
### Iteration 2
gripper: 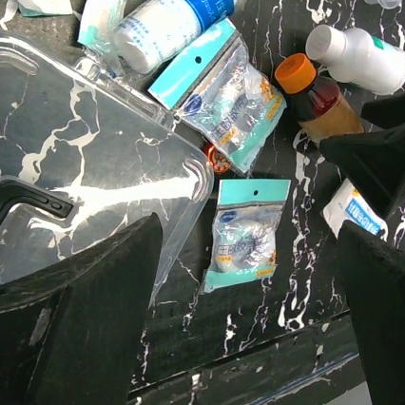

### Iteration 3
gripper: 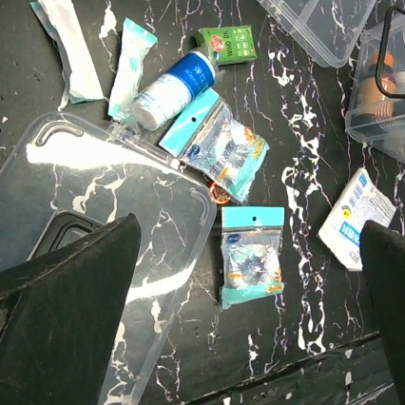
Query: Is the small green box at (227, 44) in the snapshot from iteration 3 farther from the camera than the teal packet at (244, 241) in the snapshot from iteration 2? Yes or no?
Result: yes
